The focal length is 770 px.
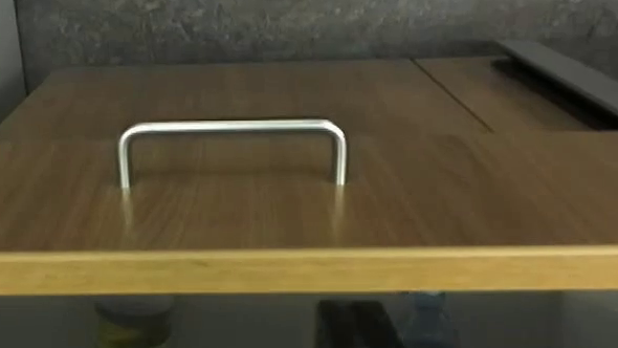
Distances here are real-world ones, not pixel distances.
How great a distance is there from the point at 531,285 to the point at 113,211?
0.174m

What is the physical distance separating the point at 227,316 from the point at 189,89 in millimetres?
506

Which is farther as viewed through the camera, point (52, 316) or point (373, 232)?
point (52, 316)

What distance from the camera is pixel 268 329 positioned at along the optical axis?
410 millimetres

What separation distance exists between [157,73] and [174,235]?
685 mm

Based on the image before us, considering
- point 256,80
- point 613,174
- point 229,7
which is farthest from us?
point 229,7

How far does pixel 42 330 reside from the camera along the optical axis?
1.375 feet

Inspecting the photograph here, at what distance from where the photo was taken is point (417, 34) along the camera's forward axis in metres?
1.138

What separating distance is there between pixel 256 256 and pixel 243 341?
0.130 m

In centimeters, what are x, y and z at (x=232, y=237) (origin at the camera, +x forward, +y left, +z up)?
(30.6, 3.1, -2.5)

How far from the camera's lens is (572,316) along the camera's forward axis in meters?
0.414

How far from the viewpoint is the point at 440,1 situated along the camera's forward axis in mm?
1125

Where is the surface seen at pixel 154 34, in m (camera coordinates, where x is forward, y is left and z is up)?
(1.108, 0.223, 0.200)

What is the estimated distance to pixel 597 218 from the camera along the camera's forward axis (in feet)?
1.095

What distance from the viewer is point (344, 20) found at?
112.3cm

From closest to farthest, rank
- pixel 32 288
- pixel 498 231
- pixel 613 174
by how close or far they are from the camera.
pixel 32 288 → pixel 498 231 → pixel 613 174

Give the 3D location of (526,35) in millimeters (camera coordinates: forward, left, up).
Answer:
(1150, -297, 190)

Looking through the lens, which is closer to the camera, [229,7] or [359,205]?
[359,205]

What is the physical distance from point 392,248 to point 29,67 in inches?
36.87

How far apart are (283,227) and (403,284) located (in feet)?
0.174

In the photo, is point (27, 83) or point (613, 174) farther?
point (27, 83)

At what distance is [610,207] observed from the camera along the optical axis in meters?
0.344

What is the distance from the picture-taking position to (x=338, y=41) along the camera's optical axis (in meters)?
1.132
